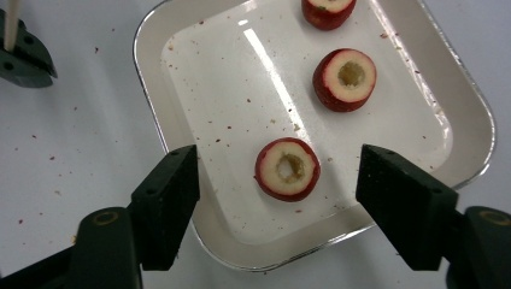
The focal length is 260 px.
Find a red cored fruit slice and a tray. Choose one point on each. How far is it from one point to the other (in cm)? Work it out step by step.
Red cored fruit slice: pixel (288, 170), depth ≈ 13.6 cm
Tray: pixel (229, 53), depth ≈ 15.4 cm
Offset across the image ≈ 7.4 cm
Depth offset = 15.4 - 13.6 = 1.8 cm
Straight-line distance = √(offset across the image² + depth offset²) = √(7.4² + 1.8²) = 7.6 cm
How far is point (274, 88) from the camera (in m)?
0.148
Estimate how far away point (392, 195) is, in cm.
7.8
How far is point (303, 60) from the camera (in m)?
0.149
